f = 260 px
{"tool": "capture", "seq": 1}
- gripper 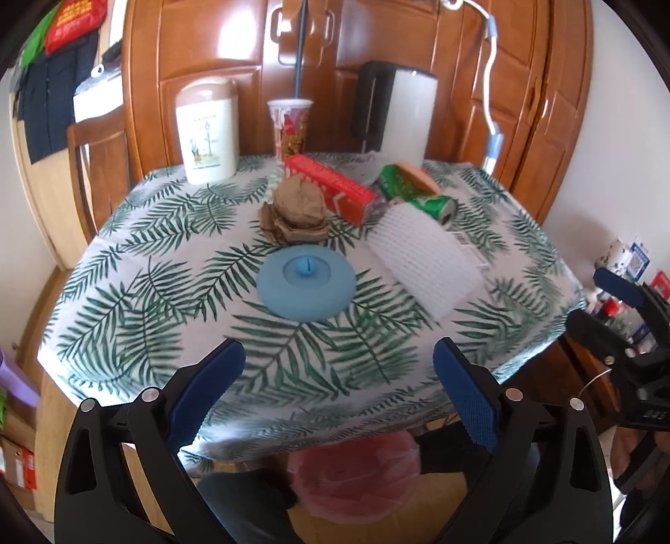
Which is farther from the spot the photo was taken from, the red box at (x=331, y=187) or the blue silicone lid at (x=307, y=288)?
The red box
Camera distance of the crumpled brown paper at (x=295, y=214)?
24.6 cm
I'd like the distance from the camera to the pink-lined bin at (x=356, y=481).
58.3 cm
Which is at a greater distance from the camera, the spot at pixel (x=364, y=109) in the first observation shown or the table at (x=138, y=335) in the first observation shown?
The spot at pixel (x=364, y=109) in the first observation shown
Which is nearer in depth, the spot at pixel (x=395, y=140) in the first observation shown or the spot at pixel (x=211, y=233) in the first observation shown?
The spot at pixel (x=211, y=233) in the first observation shown
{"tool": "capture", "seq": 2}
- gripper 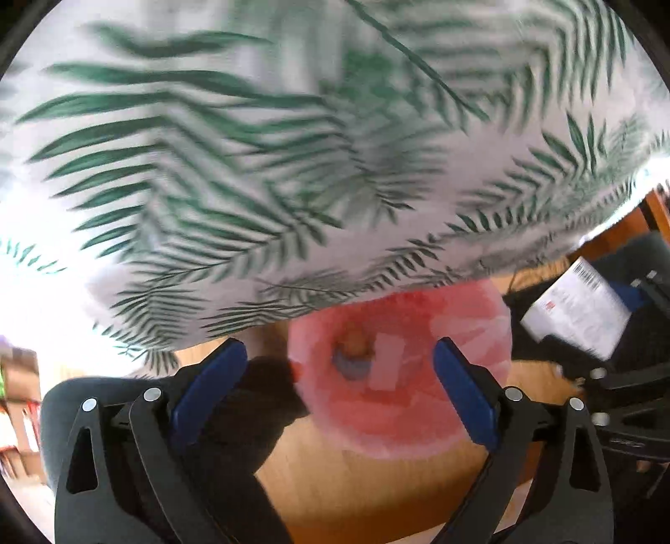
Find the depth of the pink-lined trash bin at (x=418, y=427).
32.1 cm
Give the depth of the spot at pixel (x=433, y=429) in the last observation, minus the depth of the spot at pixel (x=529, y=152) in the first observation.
-34.5 cm
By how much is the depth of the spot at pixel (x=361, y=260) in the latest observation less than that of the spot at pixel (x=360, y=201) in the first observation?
11.6 cm
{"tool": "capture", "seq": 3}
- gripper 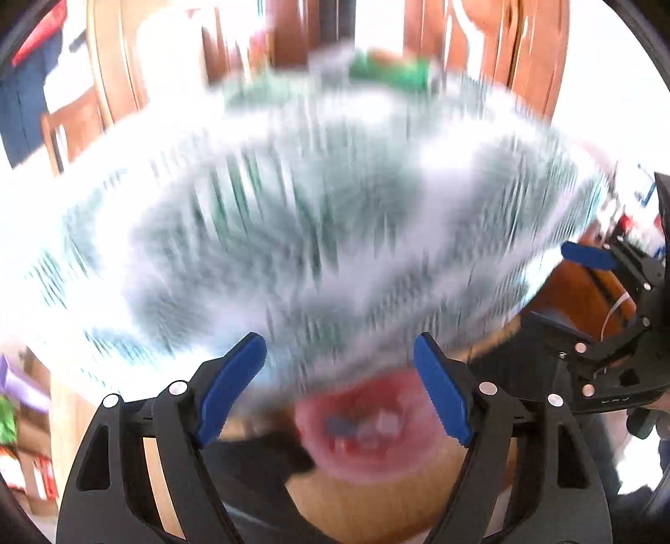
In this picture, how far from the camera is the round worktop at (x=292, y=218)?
12.0 cm
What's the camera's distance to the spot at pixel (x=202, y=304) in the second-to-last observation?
18.4 cm
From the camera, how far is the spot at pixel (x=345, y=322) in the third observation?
21.3 cm
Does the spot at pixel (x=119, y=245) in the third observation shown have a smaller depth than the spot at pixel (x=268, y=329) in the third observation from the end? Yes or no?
Yes
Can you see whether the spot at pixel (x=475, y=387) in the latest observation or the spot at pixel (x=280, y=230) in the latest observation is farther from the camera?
The spot at pixel (x=280, y=230) in the latest observation
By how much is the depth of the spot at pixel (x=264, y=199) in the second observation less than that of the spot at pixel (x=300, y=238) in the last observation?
2.9 cm
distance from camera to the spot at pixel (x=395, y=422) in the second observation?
35.2 cm
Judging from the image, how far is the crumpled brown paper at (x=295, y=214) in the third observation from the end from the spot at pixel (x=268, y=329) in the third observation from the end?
11.3 cm
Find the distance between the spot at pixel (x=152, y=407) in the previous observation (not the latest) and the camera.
5.6 cm
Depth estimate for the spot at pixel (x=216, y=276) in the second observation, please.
15.3 cm
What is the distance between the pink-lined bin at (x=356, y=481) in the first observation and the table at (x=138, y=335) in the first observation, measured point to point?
73.7 cm
